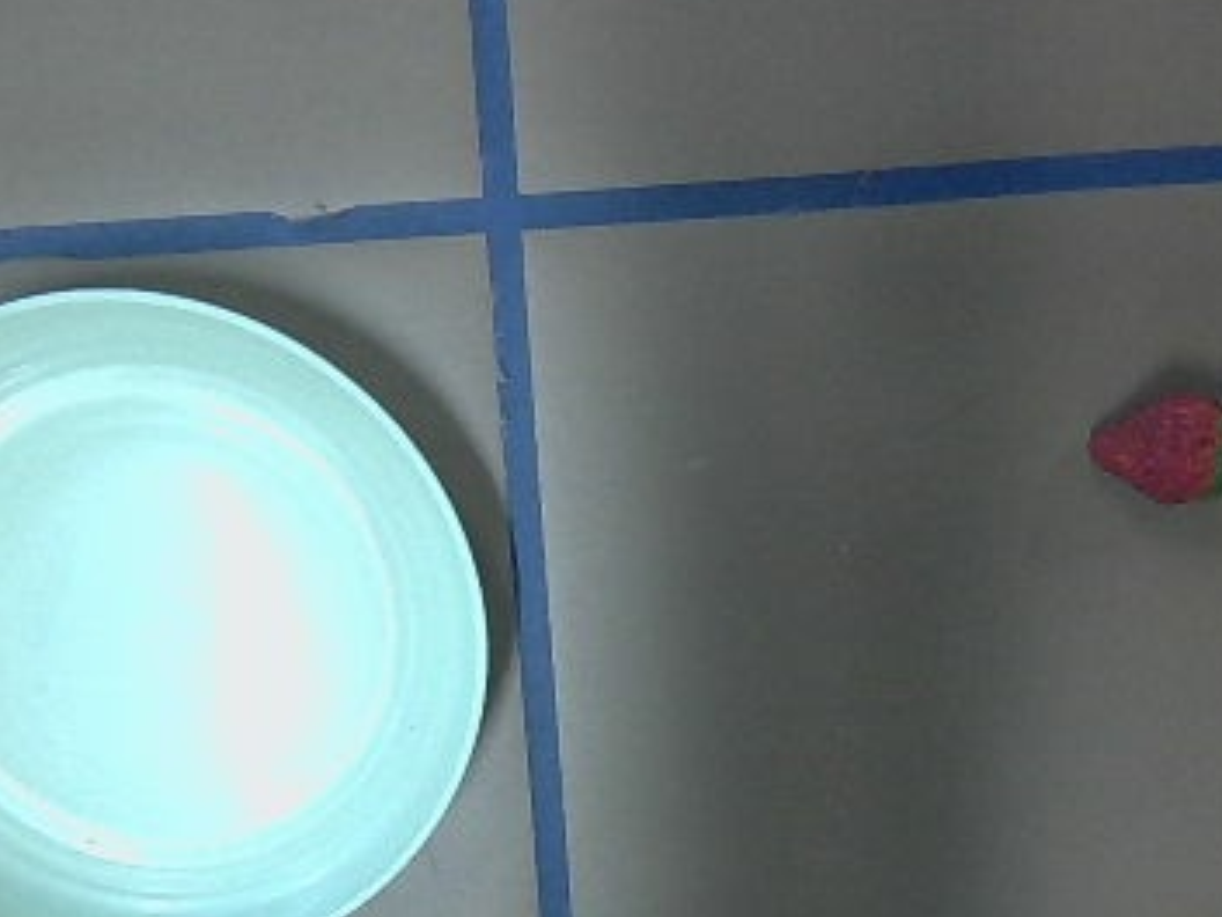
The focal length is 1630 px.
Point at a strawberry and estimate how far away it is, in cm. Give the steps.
Position in the image: (1171, 449)
Edge pixels: (1164, 397), (1164, 501)
Size in pixels = 501 - 397 = 104 px
Physical size ≈ 2.8 cm
Depth = focal length * physical size / size in pixels = 1630 * 2.8 / 104 = 43.9 cm
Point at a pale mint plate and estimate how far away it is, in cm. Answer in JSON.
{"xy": [137, 630], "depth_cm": 47.1}
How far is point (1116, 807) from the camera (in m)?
0.490
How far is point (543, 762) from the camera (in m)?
0.486
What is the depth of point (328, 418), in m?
0.447
